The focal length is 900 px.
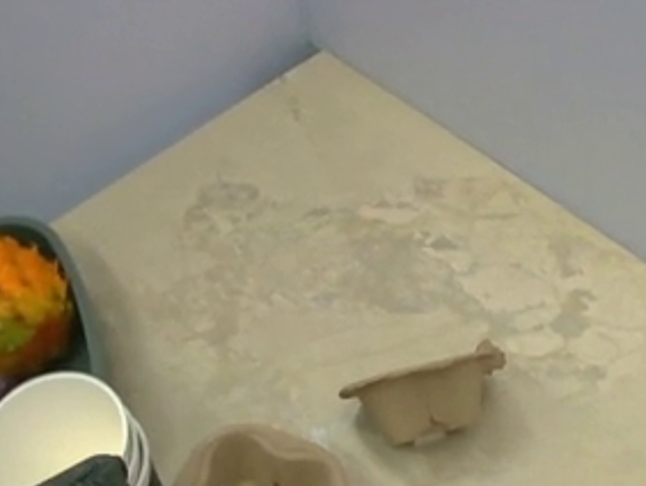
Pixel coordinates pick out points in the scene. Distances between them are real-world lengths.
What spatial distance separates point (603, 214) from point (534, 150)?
0.078m

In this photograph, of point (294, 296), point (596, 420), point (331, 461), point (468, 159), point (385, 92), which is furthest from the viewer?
point (385, 92)

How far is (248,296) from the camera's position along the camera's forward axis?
734 millimetres

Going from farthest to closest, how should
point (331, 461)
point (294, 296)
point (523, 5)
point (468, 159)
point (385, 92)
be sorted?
point (385, 92) > point (468, 159) > point (294, 296) > point (523, 5) > point (331, 461)

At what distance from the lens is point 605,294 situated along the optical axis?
0.675 meters

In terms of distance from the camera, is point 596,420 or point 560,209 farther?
point 560,209

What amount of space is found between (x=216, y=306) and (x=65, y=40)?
0.259 meters

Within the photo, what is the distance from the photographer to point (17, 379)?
0.662 meters

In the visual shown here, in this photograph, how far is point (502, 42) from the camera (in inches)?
27.58

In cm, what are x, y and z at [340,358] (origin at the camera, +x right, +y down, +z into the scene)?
(1.4, 8.8, 67.9)

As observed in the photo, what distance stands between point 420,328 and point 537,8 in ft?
0.803

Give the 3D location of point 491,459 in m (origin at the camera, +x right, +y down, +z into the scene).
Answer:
(0.116, 0.148, 0.600)

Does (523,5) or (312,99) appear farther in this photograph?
(312,99)

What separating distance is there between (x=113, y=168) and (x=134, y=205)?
0.075 m

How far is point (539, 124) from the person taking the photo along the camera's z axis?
2.344ft

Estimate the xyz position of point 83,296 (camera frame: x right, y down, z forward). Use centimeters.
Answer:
(-17.4, 4.1, 67.4)

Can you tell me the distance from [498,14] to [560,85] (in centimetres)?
7.1

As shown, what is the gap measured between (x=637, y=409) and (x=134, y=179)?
1.615 ft

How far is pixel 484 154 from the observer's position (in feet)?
2.616

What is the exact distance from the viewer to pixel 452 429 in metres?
0.581

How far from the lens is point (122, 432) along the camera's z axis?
1.631 ft

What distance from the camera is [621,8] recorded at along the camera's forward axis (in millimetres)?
584
